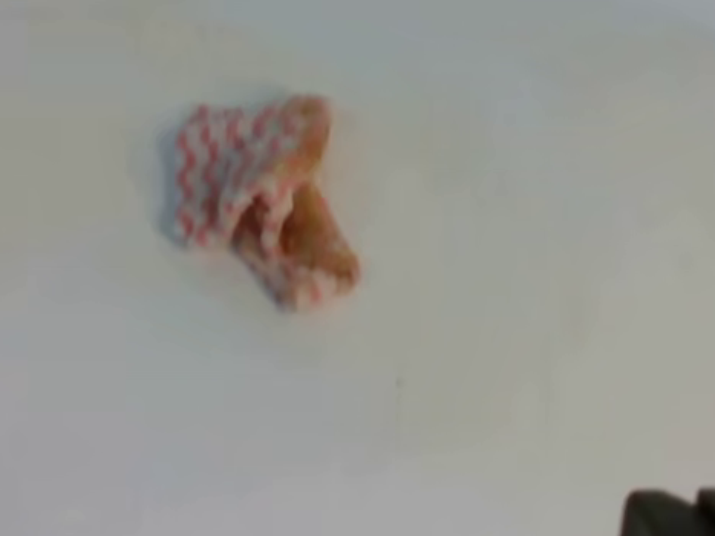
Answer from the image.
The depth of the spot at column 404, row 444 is 38.2 cm.
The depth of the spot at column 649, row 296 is 44.7 cm.
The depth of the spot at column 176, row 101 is 46.7 cm.
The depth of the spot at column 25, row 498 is 34.2 cm.
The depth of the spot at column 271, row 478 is 36.5 cm.
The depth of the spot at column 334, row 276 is 42.2 cm.
